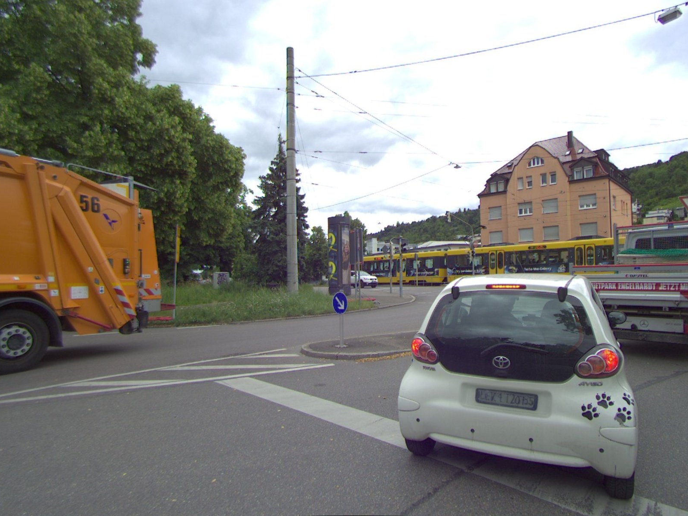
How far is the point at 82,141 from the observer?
45.9ft

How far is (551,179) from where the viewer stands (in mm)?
50725

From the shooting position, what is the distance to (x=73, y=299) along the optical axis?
7570mm

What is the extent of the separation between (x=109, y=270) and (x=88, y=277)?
38cm

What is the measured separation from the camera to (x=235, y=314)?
1598 centimetres

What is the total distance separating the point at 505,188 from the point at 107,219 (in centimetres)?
5322

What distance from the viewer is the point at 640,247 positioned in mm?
8586

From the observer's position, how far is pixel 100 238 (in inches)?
318

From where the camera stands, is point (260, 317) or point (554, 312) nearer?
point (554, 312)

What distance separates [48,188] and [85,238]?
0.99 meters

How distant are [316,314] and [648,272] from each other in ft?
36.3

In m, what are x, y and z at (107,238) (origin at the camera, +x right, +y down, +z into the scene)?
(-4.45, -0.35, 8.13)

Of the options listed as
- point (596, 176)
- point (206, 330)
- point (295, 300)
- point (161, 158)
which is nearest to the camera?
point (206, 330)

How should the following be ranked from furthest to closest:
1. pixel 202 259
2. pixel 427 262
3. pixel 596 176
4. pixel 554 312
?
pixel 596 176, pixel 427 262, pixel 202 259, pixel 554 312

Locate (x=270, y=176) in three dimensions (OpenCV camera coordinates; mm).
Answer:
(-5487, -5878, 32174)

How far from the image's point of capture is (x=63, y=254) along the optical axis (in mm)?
7481

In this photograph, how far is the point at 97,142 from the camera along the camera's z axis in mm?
14096

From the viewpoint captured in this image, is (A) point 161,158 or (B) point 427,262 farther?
(B) point 427,262

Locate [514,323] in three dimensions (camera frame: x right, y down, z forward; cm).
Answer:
(157, 57, 383)

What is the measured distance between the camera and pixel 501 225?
54934 mm

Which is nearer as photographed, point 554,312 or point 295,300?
point 554,312

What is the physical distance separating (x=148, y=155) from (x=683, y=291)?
15.8m

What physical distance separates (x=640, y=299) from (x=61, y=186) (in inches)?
389
